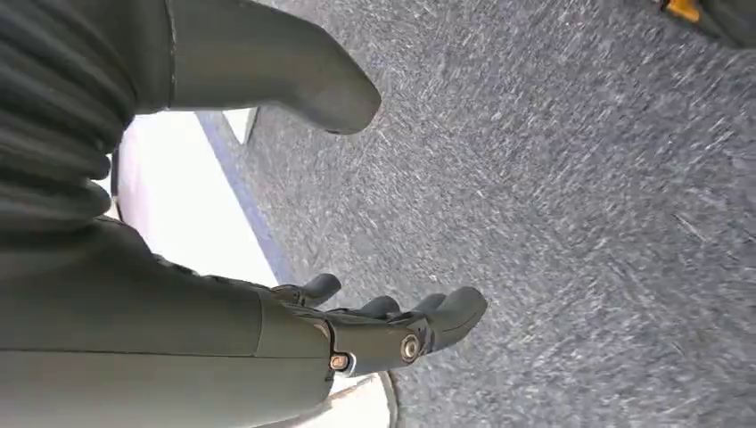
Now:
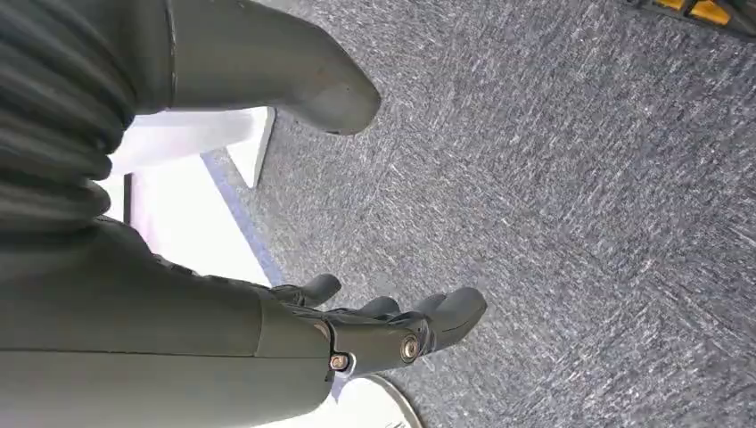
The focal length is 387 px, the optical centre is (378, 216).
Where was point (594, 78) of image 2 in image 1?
[574, 62]
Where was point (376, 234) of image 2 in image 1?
[360, 197]
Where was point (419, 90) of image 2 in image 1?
[411, 59]
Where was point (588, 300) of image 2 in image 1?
[547, 272]
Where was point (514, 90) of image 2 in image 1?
[501, 67]
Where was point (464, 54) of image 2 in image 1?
[456, 27]
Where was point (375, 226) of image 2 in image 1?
[360, 189]
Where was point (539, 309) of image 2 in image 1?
[504, 278]
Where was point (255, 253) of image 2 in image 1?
[243, 209]
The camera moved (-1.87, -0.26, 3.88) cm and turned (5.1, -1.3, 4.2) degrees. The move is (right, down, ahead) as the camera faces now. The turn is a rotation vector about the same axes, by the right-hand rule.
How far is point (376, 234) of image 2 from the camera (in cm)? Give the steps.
Match in image 1: (360, 197)
Lens distortion: small
With the camera's turn undone = (360, 197) rotated by (-5.1, 1.3, -4.2) degrees = (369, 232)
Parallax in x = 369 − 376 = -7 px, too small to triangulate
Depth ≈ 98.7 cm
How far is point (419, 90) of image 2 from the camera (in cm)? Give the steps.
Match in image 1: (411, 59)
Lens distortion: small
With the camera's turn undone = (411, 59) rotated by (-5.1, 1.3, -4.2) degrees = (409, 95)
Parallax in x = 409 − 419 = -10 px
Pixels from centre = 409 − 378 = 31 px
Depth = (focal length × move right − pixels from centre × move ahead) ÷ parallax = (387 × (-1.87) − 31 × 3.88) ÷ (-10) = (-723.69 − 120.28) ÷ (-10) = -843.97 ÷ (-10) = 84.4 cm
